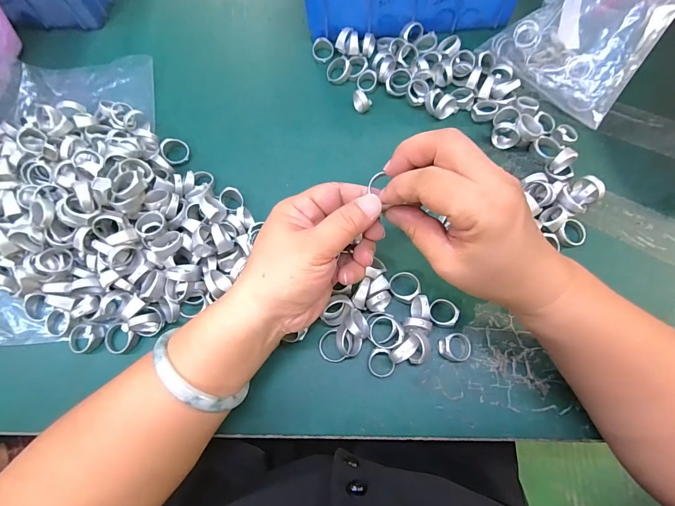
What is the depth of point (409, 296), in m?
0.283
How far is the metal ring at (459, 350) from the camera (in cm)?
27.2
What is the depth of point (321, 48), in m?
0.378
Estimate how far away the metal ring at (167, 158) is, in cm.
34.6
